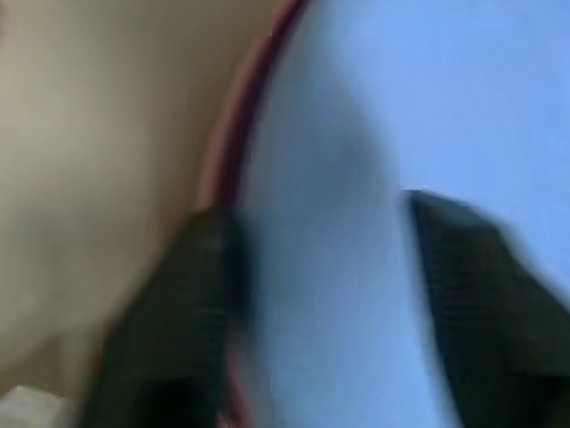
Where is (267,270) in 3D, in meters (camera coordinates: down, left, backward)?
(0.012, 0.004, -0.112)

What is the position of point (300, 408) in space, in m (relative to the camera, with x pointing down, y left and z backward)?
(0.045, -0.004, -0.125)

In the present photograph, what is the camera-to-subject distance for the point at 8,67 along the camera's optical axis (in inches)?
4.21

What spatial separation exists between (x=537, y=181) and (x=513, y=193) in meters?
0.01

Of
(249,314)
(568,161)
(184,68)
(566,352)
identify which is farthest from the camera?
(568,161)

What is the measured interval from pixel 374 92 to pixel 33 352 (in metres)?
0.10

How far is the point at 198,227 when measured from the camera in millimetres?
83

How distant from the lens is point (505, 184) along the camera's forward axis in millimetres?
190

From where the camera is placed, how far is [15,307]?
113mm

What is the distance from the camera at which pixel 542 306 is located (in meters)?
0.07

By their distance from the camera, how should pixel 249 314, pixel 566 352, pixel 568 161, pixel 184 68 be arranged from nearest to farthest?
pixel 566 352, pixel 249 314, pixel 184 68, pixel 568 161

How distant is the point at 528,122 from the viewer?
191 mm

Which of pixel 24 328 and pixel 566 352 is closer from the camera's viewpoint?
pixel 566 352

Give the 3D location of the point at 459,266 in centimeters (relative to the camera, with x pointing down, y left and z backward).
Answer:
(0.8, -2.6, -7.9)

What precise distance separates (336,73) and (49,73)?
0.216 feet

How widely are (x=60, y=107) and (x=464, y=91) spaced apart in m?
0.12

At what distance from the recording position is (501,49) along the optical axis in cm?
17.2

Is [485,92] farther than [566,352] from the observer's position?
Yes

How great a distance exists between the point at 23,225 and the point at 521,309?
0.10 m

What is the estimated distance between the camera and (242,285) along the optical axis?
0.09 metres

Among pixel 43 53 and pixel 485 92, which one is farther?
pixel 485 92

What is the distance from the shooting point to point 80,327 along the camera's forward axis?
0.12 m

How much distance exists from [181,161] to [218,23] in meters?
0.04
